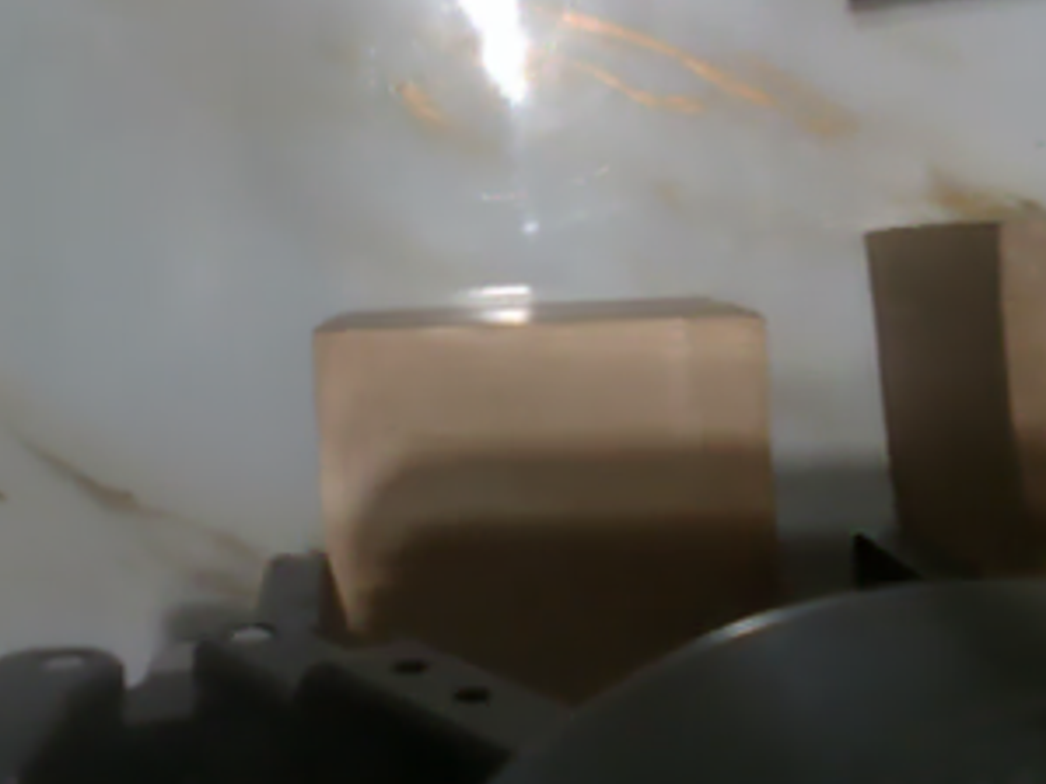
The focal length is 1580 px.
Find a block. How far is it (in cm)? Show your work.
Location: (543, 432)
Opposite edges: (327, 514), (770, 489)
Size in pixels = √((770 - 327)² + (514 - 489)²) = 444 px
True size ≈ 5.9 cm
Depth = focal length · true size / size in pixels = 1580 · 5.9 / 444 = 21.0 cm
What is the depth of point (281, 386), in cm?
27.3
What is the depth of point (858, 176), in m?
0.263
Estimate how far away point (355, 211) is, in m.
0.272
